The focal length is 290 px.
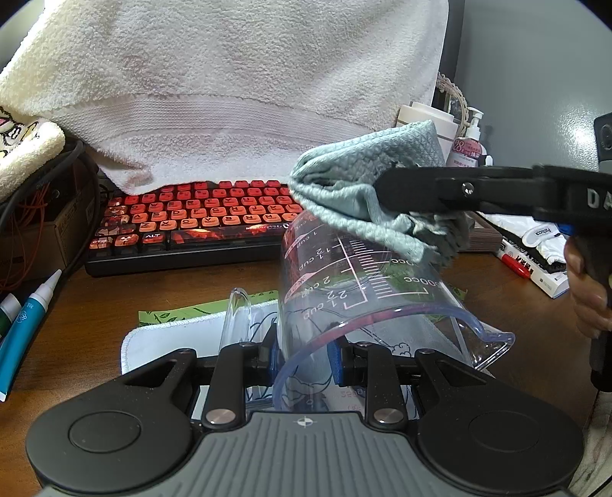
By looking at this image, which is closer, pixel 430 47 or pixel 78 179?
pixel 78 179

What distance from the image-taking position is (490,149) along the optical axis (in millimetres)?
432

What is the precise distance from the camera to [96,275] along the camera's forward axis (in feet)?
0.603

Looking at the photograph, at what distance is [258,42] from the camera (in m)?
0.243

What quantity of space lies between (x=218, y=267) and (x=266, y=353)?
0.466ft

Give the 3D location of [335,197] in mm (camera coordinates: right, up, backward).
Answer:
(13, 30, -130)

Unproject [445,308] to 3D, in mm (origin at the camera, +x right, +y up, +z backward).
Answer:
(47, -16, -88)

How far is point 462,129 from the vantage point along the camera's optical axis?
1.357ft

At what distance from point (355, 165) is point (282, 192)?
0.191 m

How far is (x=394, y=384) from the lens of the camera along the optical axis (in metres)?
0.071

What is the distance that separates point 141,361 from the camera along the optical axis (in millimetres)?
140

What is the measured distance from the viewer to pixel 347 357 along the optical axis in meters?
0.096

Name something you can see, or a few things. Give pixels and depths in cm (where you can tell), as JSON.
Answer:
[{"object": "black keyboard", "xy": [199, 226], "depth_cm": 22.7}, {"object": "white mat", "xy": [165, 340], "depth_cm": 15.7}, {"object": "clear plastic measuring jug", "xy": [367, 290]}, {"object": "pump bottle", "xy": [468, 147], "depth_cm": 39.2}, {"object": "blue tube", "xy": [27, 325]}, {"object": "cloth", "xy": [367, 195], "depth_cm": 12.4}]

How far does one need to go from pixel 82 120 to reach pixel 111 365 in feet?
0.644

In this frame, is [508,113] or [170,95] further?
[508,113]

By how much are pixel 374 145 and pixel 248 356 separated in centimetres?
10.1

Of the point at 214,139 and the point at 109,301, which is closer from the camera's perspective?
the point at 109,301

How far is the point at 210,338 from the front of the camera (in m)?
0.166
